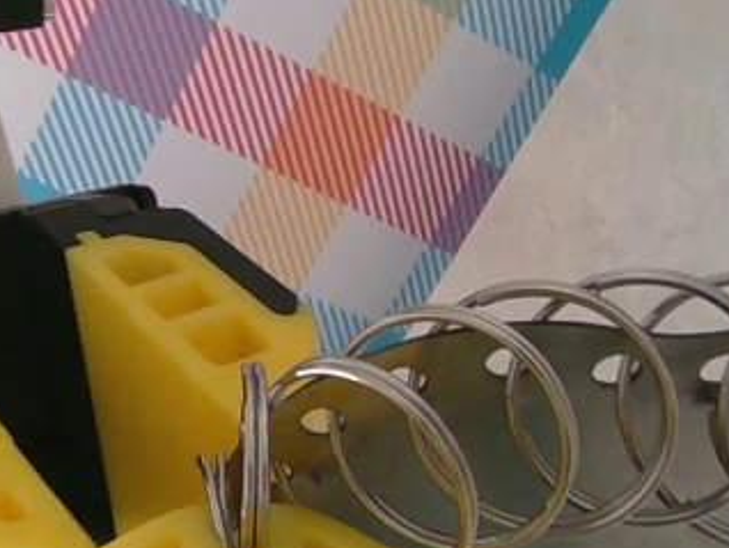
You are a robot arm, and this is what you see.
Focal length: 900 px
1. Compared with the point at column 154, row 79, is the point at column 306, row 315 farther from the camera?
no
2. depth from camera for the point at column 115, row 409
0.14 metres
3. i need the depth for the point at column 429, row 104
0.76 metres
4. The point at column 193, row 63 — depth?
0.68 metres
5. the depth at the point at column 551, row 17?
0.77 metres
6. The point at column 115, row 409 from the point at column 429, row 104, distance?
0.65 metres
